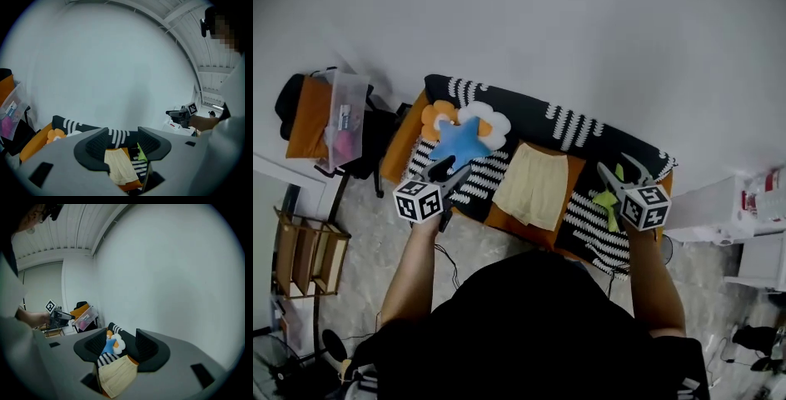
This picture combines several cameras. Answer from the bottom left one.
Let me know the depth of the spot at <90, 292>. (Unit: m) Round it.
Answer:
It's about 1.72 m away.
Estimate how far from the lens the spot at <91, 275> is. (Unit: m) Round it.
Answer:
The camera is 1.71 m from the spot at <91, 275>.
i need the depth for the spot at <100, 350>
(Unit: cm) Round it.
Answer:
Depth: 7 cm.
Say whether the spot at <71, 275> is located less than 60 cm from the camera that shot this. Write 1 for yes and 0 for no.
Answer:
0
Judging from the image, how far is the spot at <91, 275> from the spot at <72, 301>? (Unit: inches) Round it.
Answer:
My estimate is 42 in.
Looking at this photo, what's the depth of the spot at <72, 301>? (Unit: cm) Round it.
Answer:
Approximately 141 cm.
